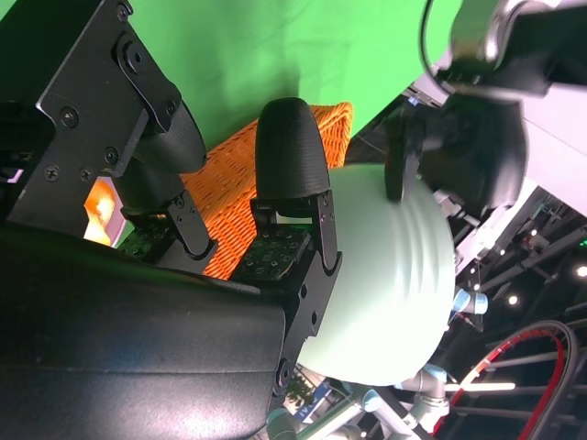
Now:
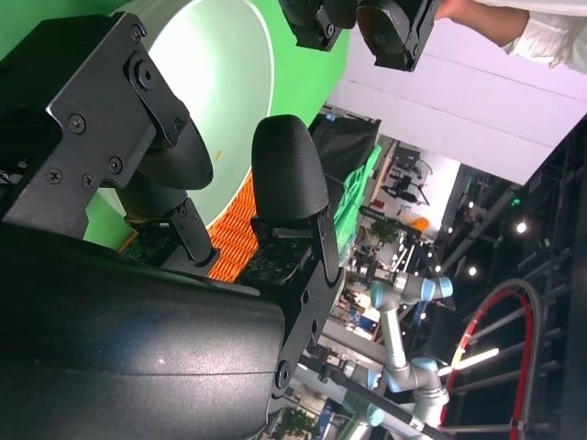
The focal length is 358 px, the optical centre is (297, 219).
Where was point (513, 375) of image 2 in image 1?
[522, 414]
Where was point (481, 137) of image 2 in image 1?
[571, 163]
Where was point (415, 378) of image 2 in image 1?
[420, 381]
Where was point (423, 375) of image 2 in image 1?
[429, 381]
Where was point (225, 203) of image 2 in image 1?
hidden
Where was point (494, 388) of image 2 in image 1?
[498, 420]
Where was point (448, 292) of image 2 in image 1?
[481, 310]
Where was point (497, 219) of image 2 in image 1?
[558, 255]
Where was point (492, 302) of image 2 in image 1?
[524, 337]
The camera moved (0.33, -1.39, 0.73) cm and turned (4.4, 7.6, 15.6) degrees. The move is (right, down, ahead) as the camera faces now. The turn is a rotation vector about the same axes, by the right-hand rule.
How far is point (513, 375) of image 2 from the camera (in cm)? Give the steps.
Same point in image 1: (522, 414)
Lens distortion: small
With the camera's turn undone = (522, 414) rotated by (-4.4, -7.6, -15.6) degrees = (512, 374)
Parallax in x = 512 − 513 = -1 px, too small to triangulate
Depth by eye ≈ 422.5 cm
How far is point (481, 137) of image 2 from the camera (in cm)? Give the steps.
Same point in image 1: (571, 163)
Lens distortion: small
With the camera's turn undone = (571, 163) rotated by (-4.4, -7.6, -15.6) degrees = (481, 135)
Parallax in y = 135 − 137 = -2 px, too small to triangulate
Depth by eye ≈ 273.8 cm
